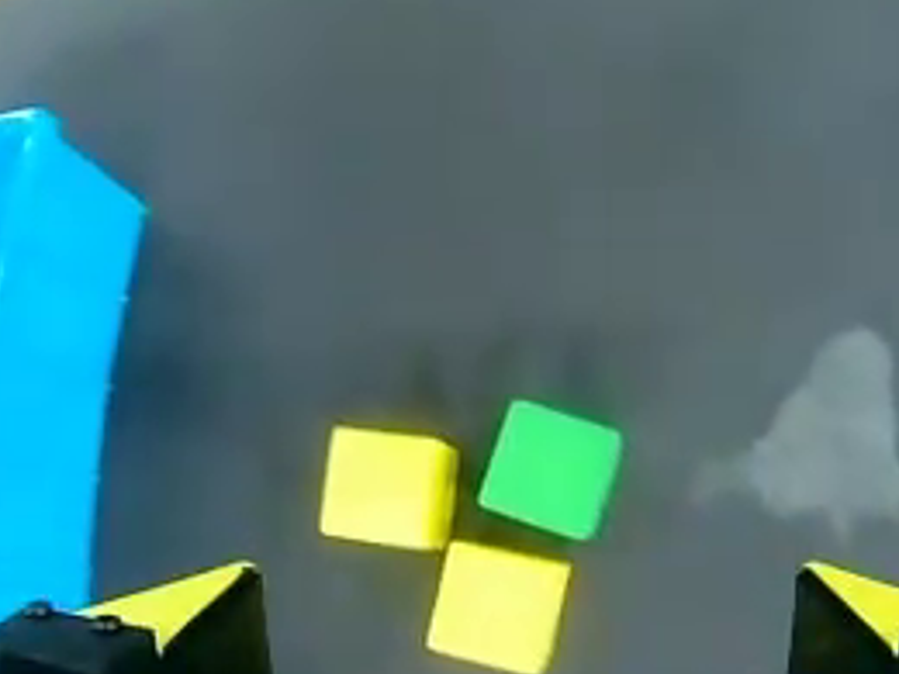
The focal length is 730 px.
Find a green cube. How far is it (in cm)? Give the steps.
Location: (554, 468)
Edge pixels: (491, 449), (615, 493)
Span in pixels = sqrt((615 - 491)**2 + (493 - 449)**2) = 132 px
Physical span ~ 3.3 cm
Distance from the camera = focal length * physical span / span in pixels = 730 * 3.3 / 132 = 18.2 cm
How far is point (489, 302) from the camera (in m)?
0.228
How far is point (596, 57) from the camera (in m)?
0.249
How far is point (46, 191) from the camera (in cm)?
19.2
